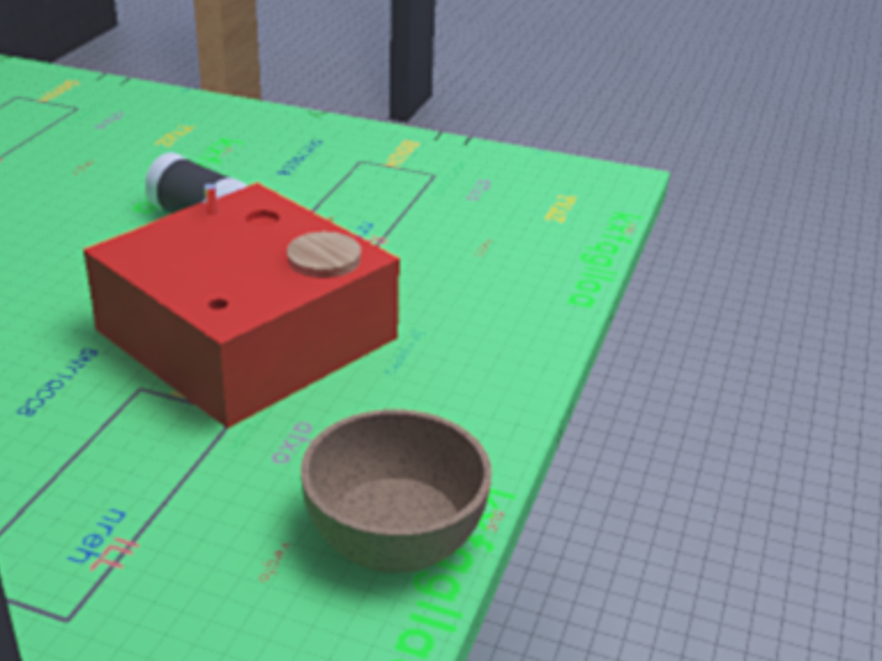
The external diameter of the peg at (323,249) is 0.050 meters.
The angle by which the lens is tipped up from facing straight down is 56°.
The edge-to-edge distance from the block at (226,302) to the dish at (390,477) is 0.082 meters.
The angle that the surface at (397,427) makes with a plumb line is 6°.
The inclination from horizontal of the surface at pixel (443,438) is 83°.
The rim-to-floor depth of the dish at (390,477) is 0.041 meters.
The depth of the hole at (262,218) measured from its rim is 0.007 meters.
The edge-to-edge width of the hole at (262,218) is 0.025 meters.
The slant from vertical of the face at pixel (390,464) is 30°.
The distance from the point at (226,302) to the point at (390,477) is 0.157 meters.
